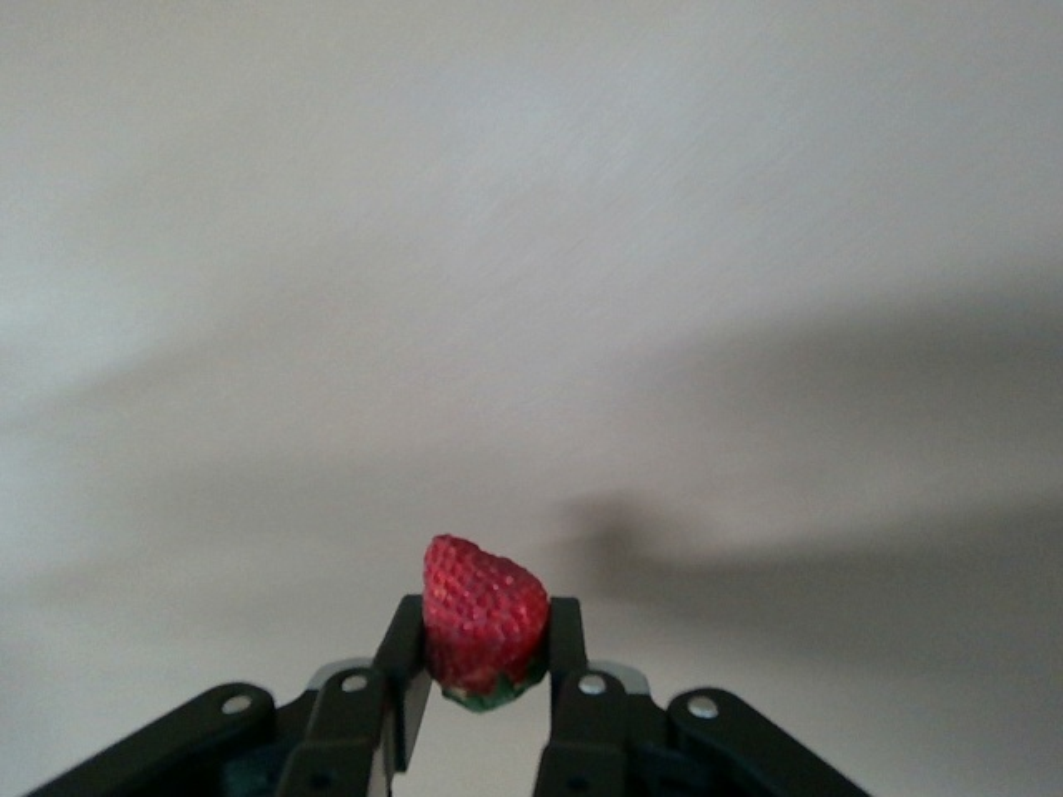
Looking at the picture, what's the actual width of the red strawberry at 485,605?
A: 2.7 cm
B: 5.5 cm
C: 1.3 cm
A
